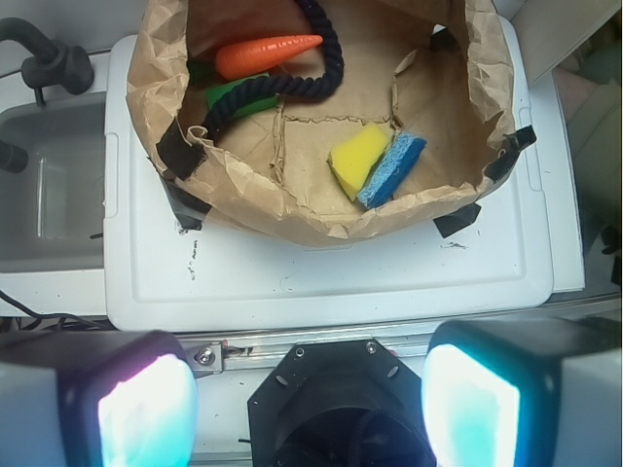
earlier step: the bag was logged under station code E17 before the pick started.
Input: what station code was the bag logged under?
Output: station code E17
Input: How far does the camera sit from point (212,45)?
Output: 29.2 centimetres
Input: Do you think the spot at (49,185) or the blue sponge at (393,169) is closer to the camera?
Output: the blue sponge
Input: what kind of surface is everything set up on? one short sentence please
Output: it's set up on a white plastic lid or board next to a small grey sink.
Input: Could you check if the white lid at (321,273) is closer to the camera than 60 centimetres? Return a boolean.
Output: true
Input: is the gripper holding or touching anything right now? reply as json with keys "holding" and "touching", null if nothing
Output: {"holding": null, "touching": null}
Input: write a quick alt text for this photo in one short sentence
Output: a robot gripper's view of an open brown paper bag with a toy carrot, a dark rope and some sponges inside.
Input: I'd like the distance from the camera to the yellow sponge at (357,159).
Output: 27.5 centimetres
